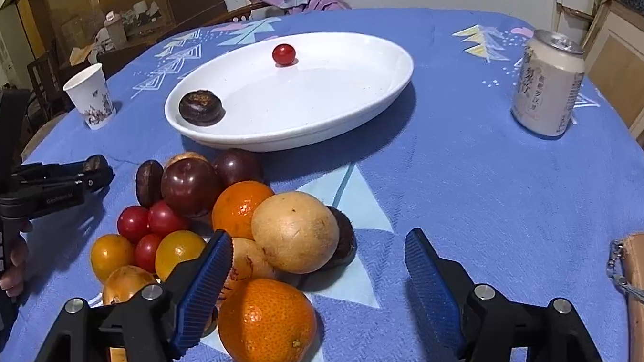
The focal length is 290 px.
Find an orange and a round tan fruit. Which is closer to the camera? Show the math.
Orange: pixel (266, 321), depth ≈ 10.6 cm
Round tan fruit: pixel (295, 229), depth ≈ 13.2 cm
Comparison: 10.6 < 13.2
Answer: orange
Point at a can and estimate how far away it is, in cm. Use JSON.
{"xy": [552, 69], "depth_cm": 18.0}
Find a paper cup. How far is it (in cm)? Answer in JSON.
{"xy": [86, 89], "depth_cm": 30.9}
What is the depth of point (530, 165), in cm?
20.1
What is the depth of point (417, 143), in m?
0.238
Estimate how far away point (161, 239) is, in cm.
17.3
